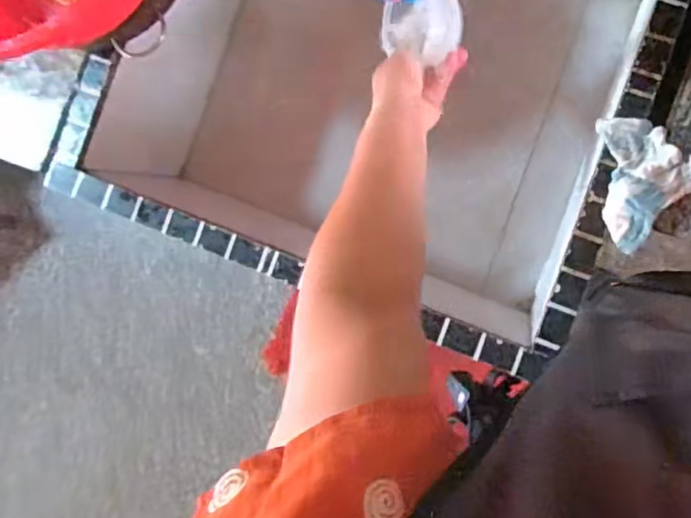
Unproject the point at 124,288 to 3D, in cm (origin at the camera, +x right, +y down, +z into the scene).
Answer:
(-53.9, 6.1, 162.6)

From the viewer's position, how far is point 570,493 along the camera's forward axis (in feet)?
0.783

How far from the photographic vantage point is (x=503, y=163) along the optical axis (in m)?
0.778

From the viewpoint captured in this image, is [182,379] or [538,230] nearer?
[538,230]

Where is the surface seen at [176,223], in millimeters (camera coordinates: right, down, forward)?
(-190, -47, 731)

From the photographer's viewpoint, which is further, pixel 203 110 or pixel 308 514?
pixel 203 110

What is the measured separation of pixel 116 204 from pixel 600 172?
1.890 ft

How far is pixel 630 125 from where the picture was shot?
545 mm

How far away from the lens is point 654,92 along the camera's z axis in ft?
1.776

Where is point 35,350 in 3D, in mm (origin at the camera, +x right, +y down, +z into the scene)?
(-771, 218, 1716)

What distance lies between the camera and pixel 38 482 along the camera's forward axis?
178.6 centimetres

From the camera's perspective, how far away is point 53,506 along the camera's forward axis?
71.89 inches

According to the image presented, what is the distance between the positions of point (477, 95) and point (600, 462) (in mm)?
616

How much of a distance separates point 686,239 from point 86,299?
59.26 inches

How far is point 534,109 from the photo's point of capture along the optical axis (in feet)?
2.475

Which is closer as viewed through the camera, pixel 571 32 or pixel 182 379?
pixel 571 32

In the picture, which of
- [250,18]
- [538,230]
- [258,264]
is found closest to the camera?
[258,264]

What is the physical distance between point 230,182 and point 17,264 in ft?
3.361

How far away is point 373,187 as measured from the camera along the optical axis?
468mm

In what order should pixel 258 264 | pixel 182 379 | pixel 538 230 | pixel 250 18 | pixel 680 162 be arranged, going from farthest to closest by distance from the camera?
pixel 182 379, pixel 250 18, pixel 538 230, pixel 258 264, pixel 680 162

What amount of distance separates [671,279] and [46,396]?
5.187 ft

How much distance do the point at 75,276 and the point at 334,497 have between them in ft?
5.203

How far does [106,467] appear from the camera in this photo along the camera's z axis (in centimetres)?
169.6
